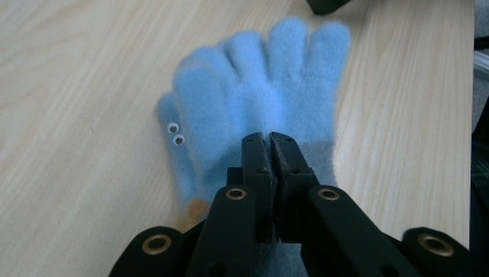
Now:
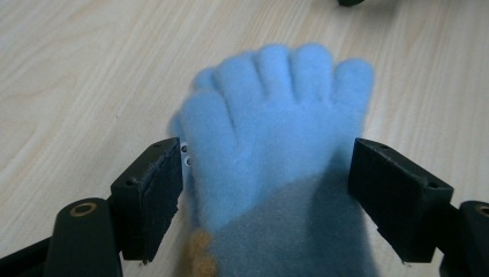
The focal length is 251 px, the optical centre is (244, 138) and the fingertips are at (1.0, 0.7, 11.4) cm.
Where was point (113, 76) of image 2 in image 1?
[87, 88]
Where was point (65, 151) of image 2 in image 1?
[36, 167]
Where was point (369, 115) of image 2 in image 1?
[344, 122]
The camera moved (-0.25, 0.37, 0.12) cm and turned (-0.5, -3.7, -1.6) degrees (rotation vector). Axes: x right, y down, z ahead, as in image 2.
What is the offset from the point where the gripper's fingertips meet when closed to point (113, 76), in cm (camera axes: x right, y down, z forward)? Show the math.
Same point in image 1: (87, 88)
Lens distortion: small
Corrected for the turn = (87, 88) rotated by (0.5, 3.7, 1.6) degrees = (110, 84)
Shift in y = 84 − 76 = 8 px, too small to triangulate
Estimated depth ≈ 13.5 cm
Right of the camera = (x − centre x) × depth ÷ focal length = (113 − 244) × 13.5 ÷ 251 = -7.0 cm
Down from the camera = (y − centre y) × depth ÷ focal length = (76 − 138) × 13.5 ÷ 251 = -3.3 cm
Offset = (right, down, depth) − fingertips = (-7.0, -3.3, 13.5) − (1.0, 0.7, 11.4) = (-8.0, -4.0, 2.1) cm
Would closing now pinch that exact spot? no
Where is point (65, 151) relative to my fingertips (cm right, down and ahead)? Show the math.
Same point in image 1: (36, 167)
Lens distortion: small
Corrected for the turn = (36, 167) rotated by (0.5, 3.7, 1.6) degrees = (61, 158)
Shift in y = 158 − 151 = 7 px, too small to triangulate
Estimated depth ≈ 11.9 cm
Right of the camera = (x − centre x) × depth ÷ focal length = (65 − 244) × 11.9 ÷ 251 = -8.5 cm
Down from the camera = (y − centre y) × depth ÷ focal length = (151 − 138) × 11.9 ÷ 251 = 0.6 cm
Offset = (right, down, depth) − fingertips = (-8.5, 0.6, 11.9) − (1.0, 0.7, 11.4) = (-9.5, -0.1, 0.5) cm
Would closing now pinch that exact spot? no
